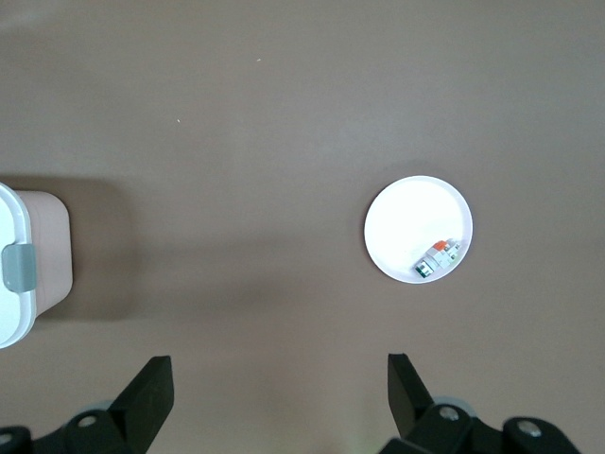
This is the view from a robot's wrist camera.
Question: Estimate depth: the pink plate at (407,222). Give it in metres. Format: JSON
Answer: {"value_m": 0.632}

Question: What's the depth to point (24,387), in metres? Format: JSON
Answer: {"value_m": 0.674}

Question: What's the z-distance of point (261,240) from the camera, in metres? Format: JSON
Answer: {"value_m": 0.639}

